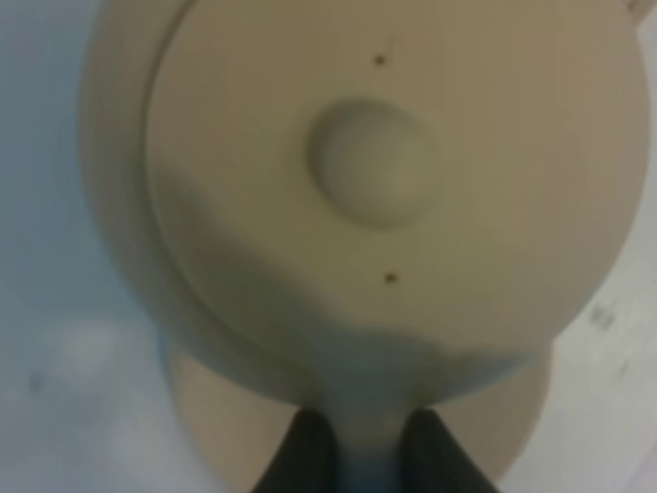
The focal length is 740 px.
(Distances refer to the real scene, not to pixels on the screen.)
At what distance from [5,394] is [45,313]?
30 mm

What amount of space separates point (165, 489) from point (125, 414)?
0.028m

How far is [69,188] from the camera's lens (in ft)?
0.733

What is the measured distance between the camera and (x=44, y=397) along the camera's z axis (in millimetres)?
236

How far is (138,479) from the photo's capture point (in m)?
0.240

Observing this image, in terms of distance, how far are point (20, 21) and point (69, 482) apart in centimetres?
14.3

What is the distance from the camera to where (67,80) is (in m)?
0.217

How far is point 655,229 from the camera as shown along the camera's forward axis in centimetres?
22.3

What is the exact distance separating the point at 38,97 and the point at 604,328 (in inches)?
7.26

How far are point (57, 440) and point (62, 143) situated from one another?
0.308 ft

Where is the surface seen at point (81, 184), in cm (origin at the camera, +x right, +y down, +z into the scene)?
(-7.4, -1.8, 22.3)

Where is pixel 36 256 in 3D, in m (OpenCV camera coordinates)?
(-0.089, 0.003, 0.228)

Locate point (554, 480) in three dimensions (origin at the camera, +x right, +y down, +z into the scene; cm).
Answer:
(7.3, 7.5, 23.9)

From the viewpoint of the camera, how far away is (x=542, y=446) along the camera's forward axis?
237 millimetres

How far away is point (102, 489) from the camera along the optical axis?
0.790 feet

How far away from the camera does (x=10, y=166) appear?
0.223 meters

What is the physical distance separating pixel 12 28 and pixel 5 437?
0.415ft

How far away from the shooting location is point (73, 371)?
23.5cm
